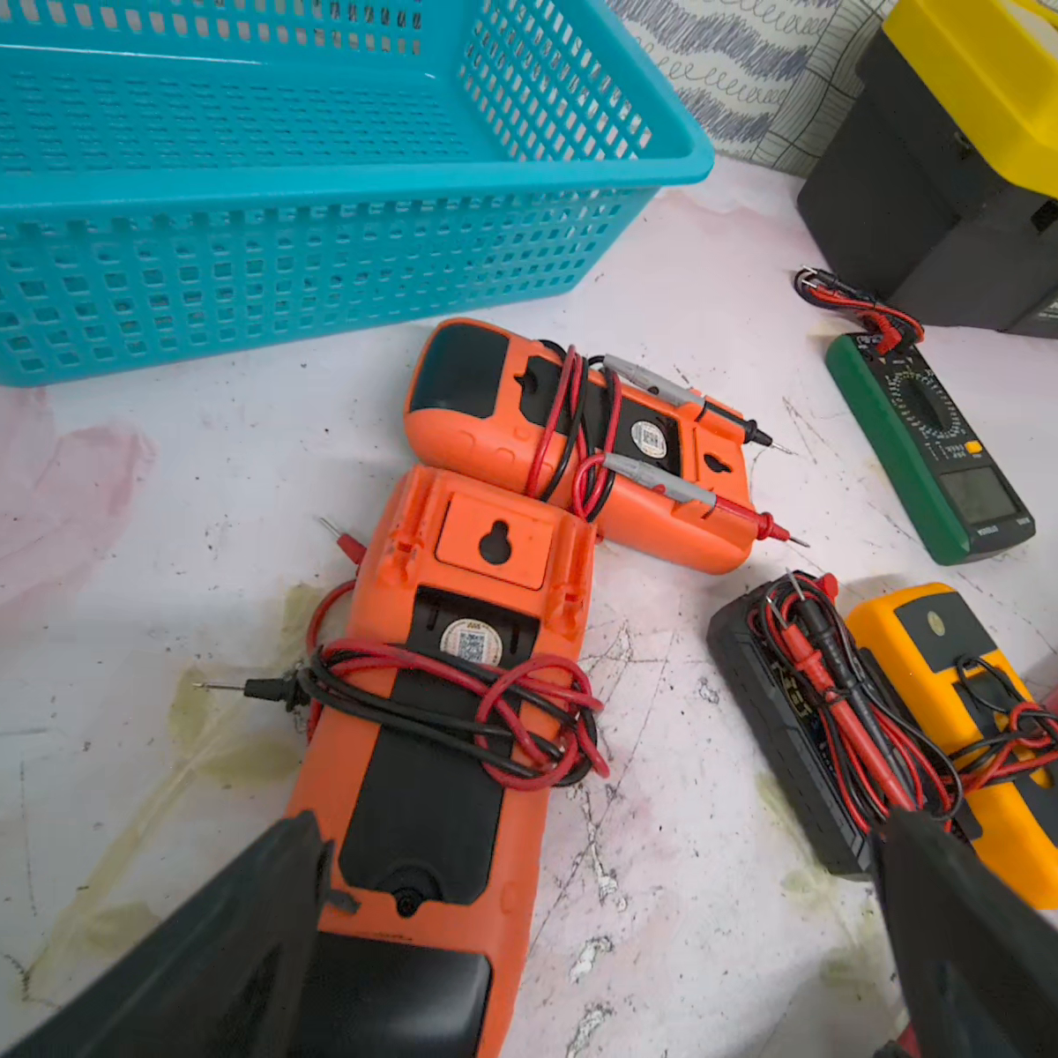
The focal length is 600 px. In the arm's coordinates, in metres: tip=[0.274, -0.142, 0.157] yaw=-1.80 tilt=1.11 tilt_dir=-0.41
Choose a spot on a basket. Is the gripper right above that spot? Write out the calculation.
Basket: at (104, 189)
Going straight down, the gripper lands at: (482, 902)
Error right in the picture ≈ -0.132 m
Error up in the picture ≈ 0.145 m
Picture right, in the arm's axes = (cos(yaw), sin(yaw)) = (cos(-1.80), sin(-1.80)) = (-0.227, -0.974)
Picture up, in the arm's axes = (-sin(yaw), cos(yaw)) = (0.974, -0.227)
Move = error right × picture right + error up × picture up = -0.132 × (-0.227, -0.974) + 0.145 × (0.974, -0.227) = (0.171, 0.096) m
New position = tip + move = (0.274, -0.142) + (0.171, 0.096) = (0.445, -0.046) m
Distance to move = √(0.171² + 0.096²) = 0.196 m
Lined up (within 0.02 m)? 0.196 ≥ 0.02, so no
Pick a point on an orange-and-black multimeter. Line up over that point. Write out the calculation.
Orange-and-black multimeter: at (486, 380)
Going straight down, the gripper lands at: (482, 902)
Error right in the picture ≈ -0.022 m
Error up in the picture ≈ 0.178 m
Picture right, in the arm's axes = (cos(yaw), sin(yaw)) = (cos(-1.80), sin(-1.80)) = (-0.227, -0.974)
Picture up, in the arm's axes = (-sin(yaw), cos(yaw)) = (0.974, -0.227)
Move = error right × picture right + error up × picture up = -0.022 × (-0.227, -0.974) + 0.178 × (0.974, -0.227) = (0.178, -0.019) m
New position = tip + move = (0.274, -0.142) + (0.178, -0.019) = (0.452, -0.161) m
Distance to move = √(0.178² + (-0.019)²) = 0.179 m
Lined up before moving (within 0.02 m)? 0.179 ≥ 0.02, so no
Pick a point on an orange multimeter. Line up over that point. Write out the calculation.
Orange multimeter: at (1050, 846)
Going straight down, the gripper lands at: (482, 902)
Error right in the picture ≈ 0.238 m
Error up in the picture ≈ 0.023 m
Picture right, in the arm's axes = (cos(yaw), sin(yaw)) = (cos(-1.80), sin(-1.80)) = (-0.227, -0.974)
Picture up, in the arm's axes = (-sin(yaw), cos(yaw)) = (0.974, -0.227)
Move = error right × picture right + error up × picture up = 0.238 × (-0.227, -0.974) + 0.023 × (0.974, -0.227) = (-0.032, -0.237) m
New position = tip + move = (0.274, -0.142) + (-0.032, -0.237) = (0.242, -0.379) m
Distance to move = √((-0.032)² + (-0.237)²) = 0.239 m
Lined up before moving (within 0.02 m)? 0.239 ≥ 0.02, so no
